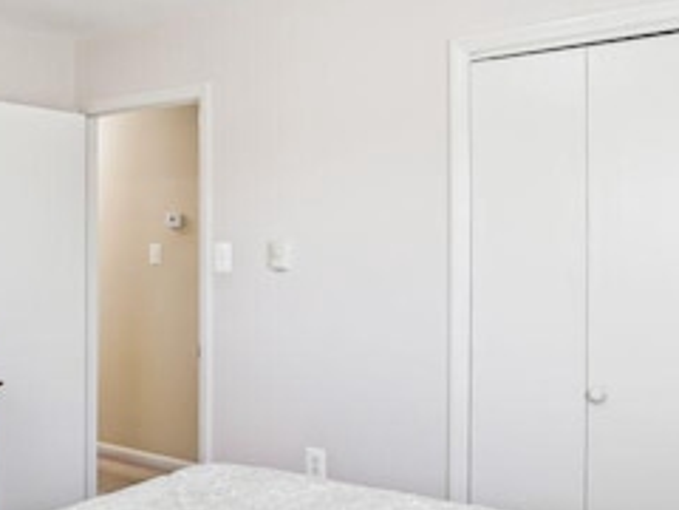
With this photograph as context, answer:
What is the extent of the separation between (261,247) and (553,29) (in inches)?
50.6

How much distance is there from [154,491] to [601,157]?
1.78 m

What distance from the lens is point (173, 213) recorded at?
510 cm

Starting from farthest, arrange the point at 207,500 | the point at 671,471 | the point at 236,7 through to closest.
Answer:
the point at 236,7 > the point at 671,471 > the point at 207,500

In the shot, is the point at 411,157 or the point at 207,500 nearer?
the point at 207,500

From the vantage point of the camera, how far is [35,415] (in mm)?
3691

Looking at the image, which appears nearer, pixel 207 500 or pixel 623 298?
pixel 207 500

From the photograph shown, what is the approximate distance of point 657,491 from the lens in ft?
9.52

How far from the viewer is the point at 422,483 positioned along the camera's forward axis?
320 cm

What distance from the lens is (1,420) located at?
11.7 feet

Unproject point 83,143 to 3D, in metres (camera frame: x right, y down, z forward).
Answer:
(-1.21, -0.53, 4.00)

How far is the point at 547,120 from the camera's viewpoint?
10.2 ft

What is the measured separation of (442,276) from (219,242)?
976mm

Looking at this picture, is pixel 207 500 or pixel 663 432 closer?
pixel 207 500

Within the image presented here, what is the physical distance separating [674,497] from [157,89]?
2.52 metres

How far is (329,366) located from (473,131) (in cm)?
99

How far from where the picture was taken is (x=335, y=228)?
11.2 feet

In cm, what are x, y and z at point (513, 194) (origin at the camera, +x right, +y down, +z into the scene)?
(54, -19, 313)

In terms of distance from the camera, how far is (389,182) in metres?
3.32

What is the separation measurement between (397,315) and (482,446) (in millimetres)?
538

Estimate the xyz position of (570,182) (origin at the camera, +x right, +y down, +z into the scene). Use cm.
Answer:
(70, -22, 305)

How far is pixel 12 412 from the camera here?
3.60 meters

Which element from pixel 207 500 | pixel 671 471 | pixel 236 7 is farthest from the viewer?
pixel 236 7
